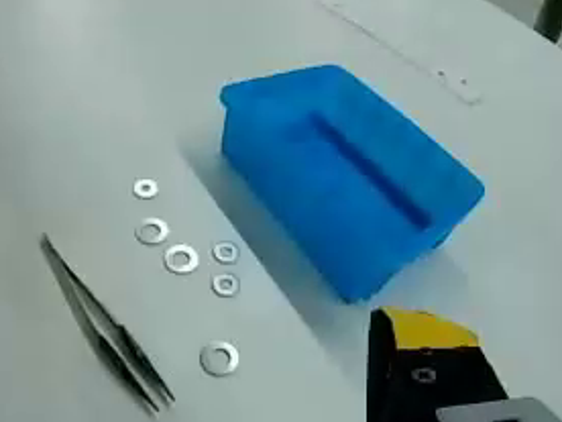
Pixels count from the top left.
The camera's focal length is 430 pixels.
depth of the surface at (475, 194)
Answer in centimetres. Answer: 27.6 cm from the camera.
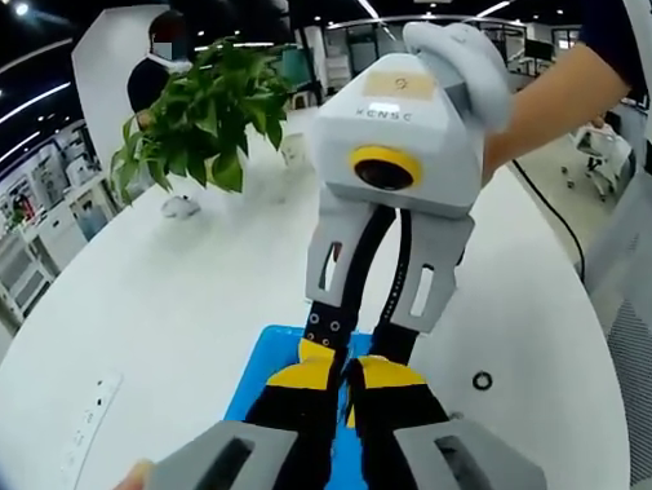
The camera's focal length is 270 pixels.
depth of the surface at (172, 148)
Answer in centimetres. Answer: 39.6 cm from the camera.
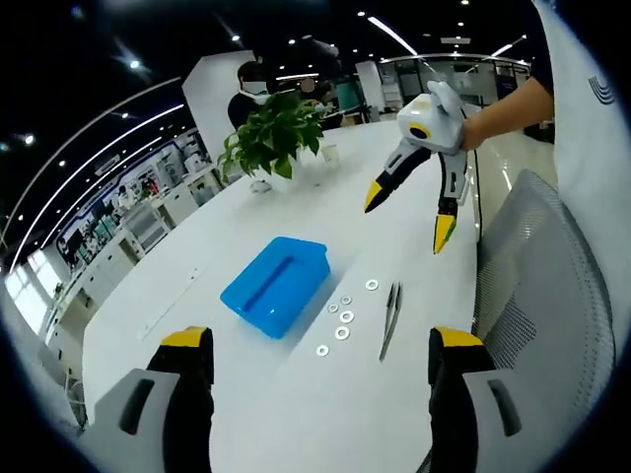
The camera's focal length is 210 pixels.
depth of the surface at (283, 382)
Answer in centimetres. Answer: 22.1 cm from the camera.
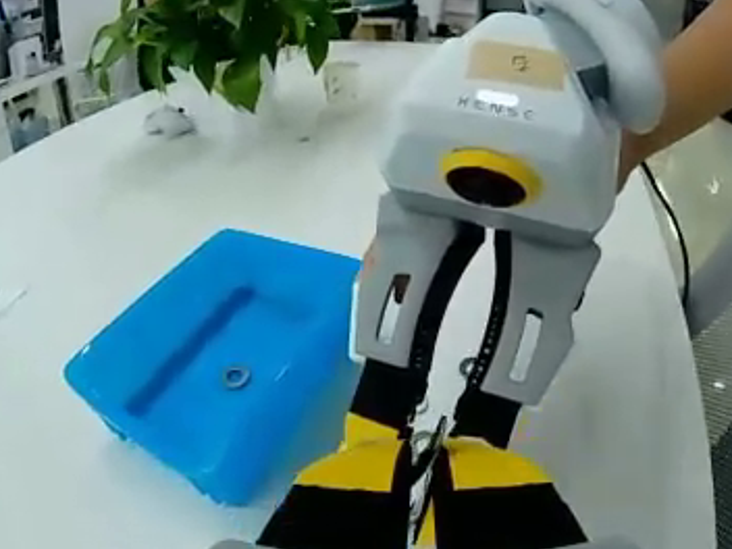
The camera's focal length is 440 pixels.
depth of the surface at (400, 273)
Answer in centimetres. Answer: 16.6 cm from the camera.
